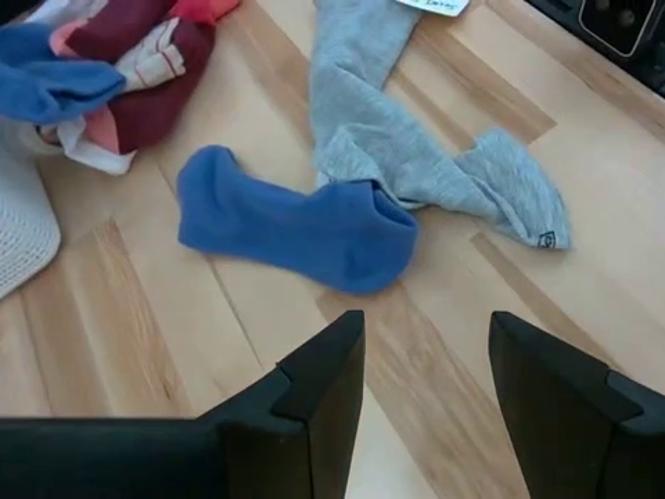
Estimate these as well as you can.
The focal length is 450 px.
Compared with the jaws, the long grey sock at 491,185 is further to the right in the image.
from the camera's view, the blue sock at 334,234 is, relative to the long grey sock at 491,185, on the left.
